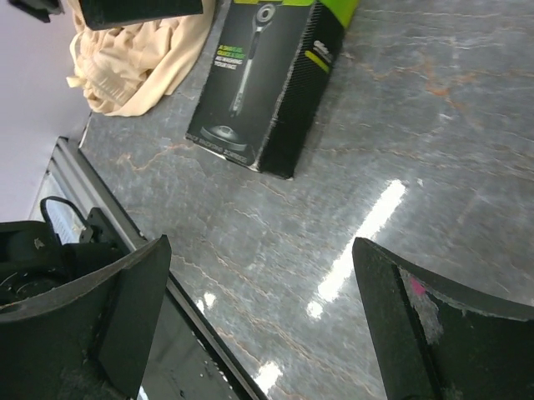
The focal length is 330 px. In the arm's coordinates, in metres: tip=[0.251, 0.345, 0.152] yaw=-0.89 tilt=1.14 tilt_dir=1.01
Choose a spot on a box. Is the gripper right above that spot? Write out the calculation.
Box: at (279, 47)
Spot straight below the gripper: (363, 249)
Offset right in the picture ~ -0.039 m
Offset up in the picture ~ 0.160 m
Picture right, in the arm's axes = (cos(yaw), sin(yaw)) = (cos(-0.89), sin(-0.89)) = (0.629, -0.777)
Picture up, in the arm's axes = (-sin(yaw), cos(yaw)) = (0.777, 0.629)
Move = offset right * picture right + offset up * picture up = -0.039 * (0.629, -0.777) + 0.160 * (0.777, 0.629) = (0.100, 0.131) m
Goal = tip + move = (0.251, 0.345) + (0.100, 0.131) = (0.351, 0.476) m
Distance to move = sqrt(0.100**2 + 0.131**2) = 0.165 m
Lined up (within 0.02 m)? 0.165 >= 0.02, so no
